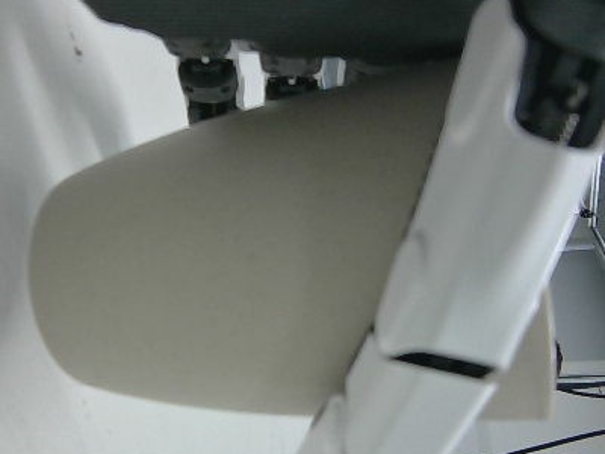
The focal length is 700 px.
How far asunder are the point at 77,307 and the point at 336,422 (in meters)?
0.056

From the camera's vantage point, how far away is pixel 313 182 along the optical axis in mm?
111

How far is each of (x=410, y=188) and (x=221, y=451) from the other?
1.056 ft

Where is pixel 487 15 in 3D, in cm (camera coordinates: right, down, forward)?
(1.9, -2.2, 7.3)

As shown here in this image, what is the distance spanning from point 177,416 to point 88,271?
0.692 feet

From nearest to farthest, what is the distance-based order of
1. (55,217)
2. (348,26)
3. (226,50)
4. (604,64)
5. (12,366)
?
1. (604,64)
2. (348,26)
3. (55,217)
4. (226,50)
5. (12,366)

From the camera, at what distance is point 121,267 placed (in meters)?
0.125

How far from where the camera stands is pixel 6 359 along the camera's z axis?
0.193 meters

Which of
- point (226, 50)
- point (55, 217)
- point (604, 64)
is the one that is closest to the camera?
point (604, 64)

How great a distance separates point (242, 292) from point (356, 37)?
4.4cm

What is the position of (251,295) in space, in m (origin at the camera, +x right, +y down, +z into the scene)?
(-0.008, 0.011, 0.113)

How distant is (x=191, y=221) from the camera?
0.119 metres

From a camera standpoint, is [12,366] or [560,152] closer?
[560,152]

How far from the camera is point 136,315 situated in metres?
0.124

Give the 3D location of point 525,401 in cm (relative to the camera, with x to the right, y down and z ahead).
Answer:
(3.4, 2.7, 10.7)

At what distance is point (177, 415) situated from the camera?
1.062 ft

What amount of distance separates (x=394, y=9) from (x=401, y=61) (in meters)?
0.021

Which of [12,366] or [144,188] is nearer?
[144,188]

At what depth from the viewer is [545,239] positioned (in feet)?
0.252

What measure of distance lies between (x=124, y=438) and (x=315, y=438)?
17.7cm

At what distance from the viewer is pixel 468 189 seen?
7.7 centimetres

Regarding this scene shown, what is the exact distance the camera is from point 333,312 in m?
0.109

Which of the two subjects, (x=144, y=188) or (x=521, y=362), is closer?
(x=521, y=362)
